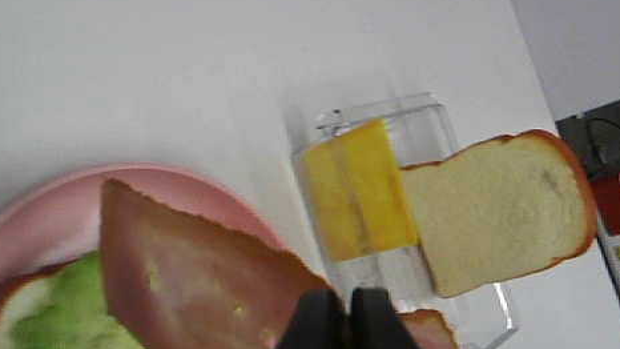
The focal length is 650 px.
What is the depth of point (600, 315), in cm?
70.9
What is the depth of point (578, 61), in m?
0.73
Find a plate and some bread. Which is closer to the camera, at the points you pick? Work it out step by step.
Plate: pixel (47, 227), depth ≈ 31.7 cm
Bread: pixel (503, 209), depth ≈ 47.2 cm
Comparison: 31.7 < 47.2
Answer: plate
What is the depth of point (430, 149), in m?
0.52
